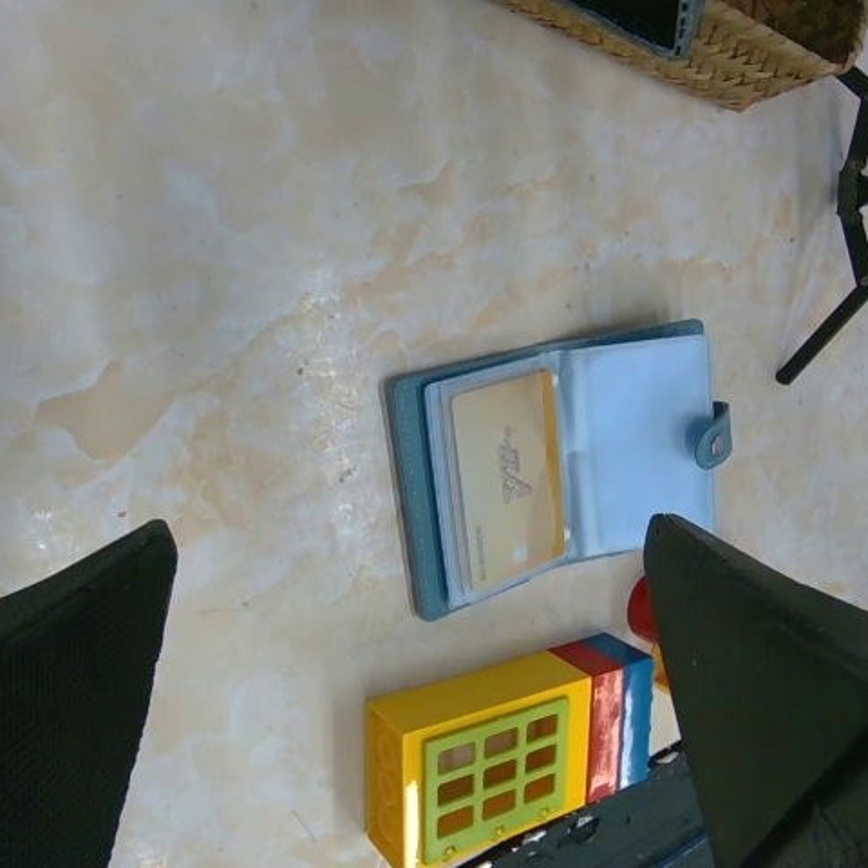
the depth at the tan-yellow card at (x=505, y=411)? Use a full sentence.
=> The tan-yellow card at (x=505, y=411) sits 32.4 centimetres from the camera.
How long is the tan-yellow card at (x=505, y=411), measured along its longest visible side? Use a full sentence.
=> From one end to the other, the tan-yellow card at (x=505, y=411) is roughly 8.4 centimetres.
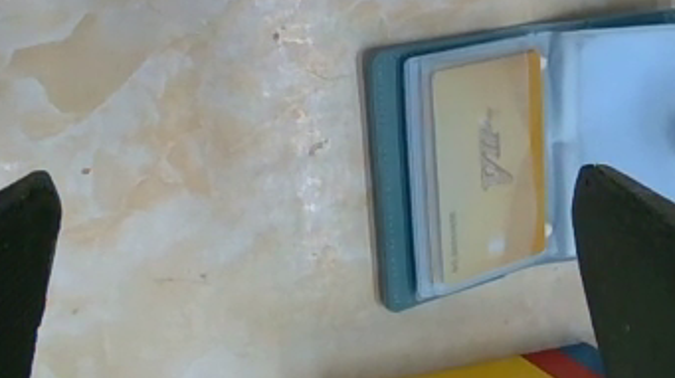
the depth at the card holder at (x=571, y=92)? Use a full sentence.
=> The card holder at (x=571, y=92) sits 35.1 centimetres from the camera.
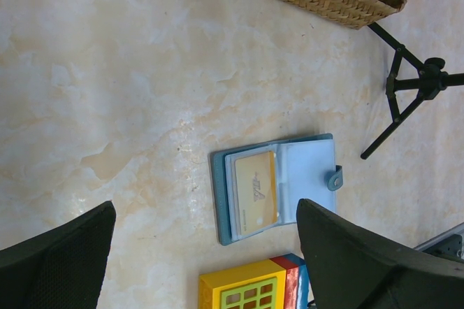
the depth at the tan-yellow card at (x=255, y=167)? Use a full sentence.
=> The tan-yellow card at (x=255, y=167) sits 32.9 centimetres from the camera.
